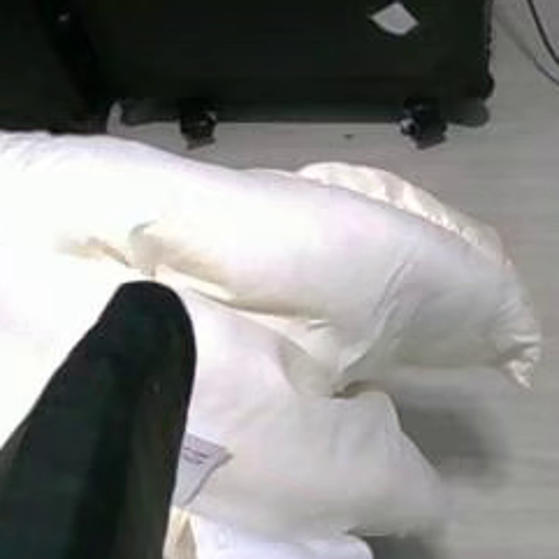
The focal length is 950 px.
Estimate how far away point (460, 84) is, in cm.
103.0
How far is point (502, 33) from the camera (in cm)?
118.8
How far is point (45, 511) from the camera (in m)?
0.066
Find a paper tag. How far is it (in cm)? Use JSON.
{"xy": [200, 458], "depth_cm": 36.4}
